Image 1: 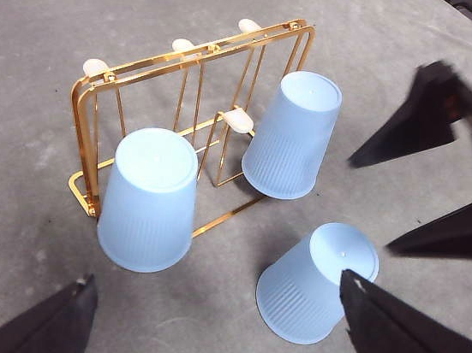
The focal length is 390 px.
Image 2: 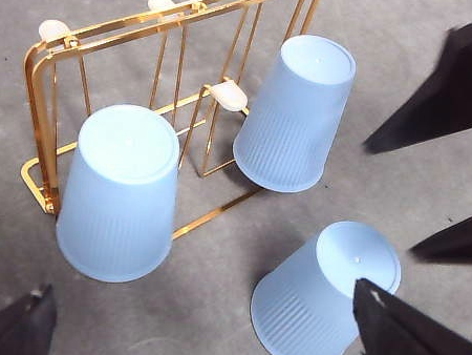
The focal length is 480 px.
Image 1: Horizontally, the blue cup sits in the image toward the left.
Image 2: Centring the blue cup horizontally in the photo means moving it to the right.
